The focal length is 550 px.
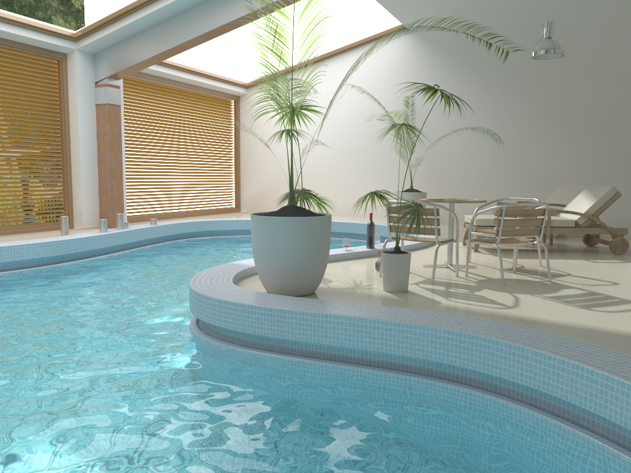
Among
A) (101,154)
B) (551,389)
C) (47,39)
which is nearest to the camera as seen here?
(551,389)

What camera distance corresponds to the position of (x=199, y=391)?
3075 mm

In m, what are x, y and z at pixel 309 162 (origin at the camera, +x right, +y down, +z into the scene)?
(-0.14, -1.83, 13.47)

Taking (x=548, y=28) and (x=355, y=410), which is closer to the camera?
(x=355, y=410)

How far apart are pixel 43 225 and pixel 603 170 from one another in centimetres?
1040

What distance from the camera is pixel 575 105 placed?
1086 centimetres

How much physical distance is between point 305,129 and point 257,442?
37.8 feet

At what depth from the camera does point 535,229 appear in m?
5.06

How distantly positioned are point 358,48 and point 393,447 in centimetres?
1152

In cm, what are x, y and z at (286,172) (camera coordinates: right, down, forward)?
(-72, -162, 1377)

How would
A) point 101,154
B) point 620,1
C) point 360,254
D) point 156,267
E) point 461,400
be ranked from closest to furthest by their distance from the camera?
1. point 461,400
2. point 360,254
3. point 156,267
4. point 101,154
5. point 620,1

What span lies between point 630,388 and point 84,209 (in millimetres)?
9092

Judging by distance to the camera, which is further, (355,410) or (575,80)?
(575,80)

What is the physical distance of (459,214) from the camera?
474 inches

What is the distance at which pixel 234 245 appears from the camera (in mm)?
9574

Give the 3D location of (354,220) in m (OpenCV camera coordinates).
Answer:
(0.87, -0.36, 12.10)

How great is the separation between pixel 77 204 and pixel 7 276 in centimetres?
326

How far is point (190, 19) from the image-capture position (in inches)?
340

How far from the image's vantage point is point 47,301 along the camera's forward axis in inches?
206

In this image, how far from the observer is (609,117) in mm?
10633

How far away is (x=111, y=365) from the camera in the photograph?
137 inches

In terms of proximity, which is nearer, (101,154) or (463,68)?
(101,154)

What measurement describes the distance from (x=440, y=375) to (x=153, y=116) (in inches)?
394
